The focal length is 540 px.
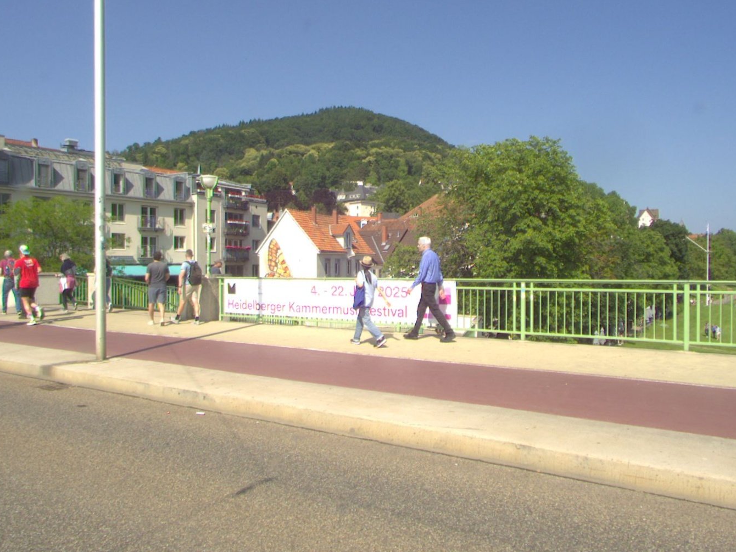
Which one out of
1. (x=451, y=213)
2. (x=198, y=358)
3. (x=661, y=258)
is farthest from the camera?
(x=661, y=258)

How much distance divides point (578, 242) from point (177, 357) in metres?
25.2

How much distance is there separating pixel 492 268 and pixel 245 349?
2201 cm

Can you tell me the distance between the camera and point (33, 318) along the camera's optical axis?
12707 mm

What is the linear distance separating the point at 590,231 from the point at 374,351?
25052mm

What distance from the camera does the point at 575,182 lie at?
32046mm

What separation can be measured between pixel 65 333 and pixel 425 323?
7305mm

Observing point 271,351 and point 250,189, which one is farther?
point 250,189

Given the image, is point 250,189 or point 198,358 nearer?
point 198,358

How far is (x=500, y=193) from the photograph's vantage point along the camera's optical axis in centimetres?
2863

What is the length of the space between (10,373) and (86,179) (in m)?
44.8

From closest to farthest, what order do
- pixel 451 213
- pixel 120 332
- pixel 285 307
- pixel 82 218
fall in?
pixel 120 332 → pixel 285 307 → pixel 451 213 → pixel 82 218

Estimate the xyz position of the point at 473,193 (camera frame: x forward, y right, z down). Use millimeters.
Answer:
(33765, 6563, -4955)

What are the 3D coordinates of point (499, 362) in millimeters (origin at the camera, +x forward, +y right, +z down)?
(7601, 1836, 1157)

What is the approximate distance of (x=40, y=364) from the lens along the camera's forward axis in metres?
7.80

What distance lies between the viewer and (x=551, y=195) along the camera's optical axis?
2921 centimetres

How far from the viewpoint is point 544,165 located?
3039 cm

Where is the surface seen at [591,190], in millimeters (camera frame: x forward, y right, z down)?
(32557, 13377, -4919)

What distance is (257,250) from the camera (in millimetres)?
63762

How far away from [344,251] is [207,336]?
4411 cm

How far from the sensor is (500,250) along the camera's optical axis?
29.9m

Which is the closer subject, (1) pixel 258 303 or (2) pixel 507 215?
(1) pixel 258 303

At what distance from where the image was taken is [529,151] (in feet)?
106
